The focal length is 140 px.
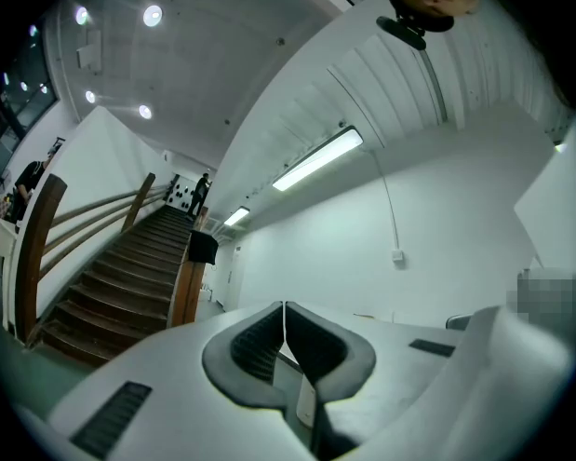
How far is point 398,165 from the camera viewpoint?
1205 millimetres

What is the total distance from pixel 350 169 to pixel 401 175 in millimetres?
700

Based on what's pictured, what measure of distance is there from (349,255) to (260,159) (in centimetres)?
174.9

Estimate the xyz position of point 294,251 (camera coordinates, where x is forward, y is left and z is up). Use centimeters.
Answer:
(210.2, -9.9, -32.3)

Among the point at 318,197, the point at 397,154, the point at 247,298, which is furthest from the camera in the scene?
the point at 247,298

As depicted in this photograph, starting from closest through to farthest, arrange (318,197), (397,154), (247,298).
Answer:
(397,154) < (318,197) < (247,298)

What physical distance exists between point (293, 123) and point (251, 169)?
101.3 cm

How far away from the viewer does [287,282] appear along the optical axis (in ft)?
6.546

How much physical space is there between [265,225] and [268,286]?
138.1 cm

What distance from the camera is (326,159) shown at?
4.454ft

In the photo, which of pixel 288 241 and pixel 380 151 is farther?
pixel 288 241

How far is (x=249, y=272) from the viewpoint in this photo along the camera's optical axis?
3037 millimetres

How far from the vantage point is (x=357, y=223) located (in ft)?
4.674

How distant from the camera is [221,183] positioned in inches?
85.43

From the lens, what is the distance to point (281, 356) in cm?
161.1

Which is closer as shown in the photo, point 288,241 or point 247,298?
point 288,241

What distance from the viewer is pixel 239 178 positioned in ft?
7.703

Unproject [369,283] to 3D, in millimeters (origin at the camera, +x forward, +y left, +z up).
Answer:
(1120, -737, -473)

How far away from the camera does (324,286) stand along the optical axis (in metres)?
1.490

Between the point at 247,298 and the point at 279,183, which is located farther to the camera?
the point at 247,298

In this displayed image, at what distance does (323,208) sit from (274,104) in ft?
4.467

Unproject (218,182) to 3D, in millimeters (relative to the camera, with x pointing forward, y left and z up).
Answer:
(2107, 1144, 803)

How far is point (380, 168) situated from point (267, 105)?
4.409ft
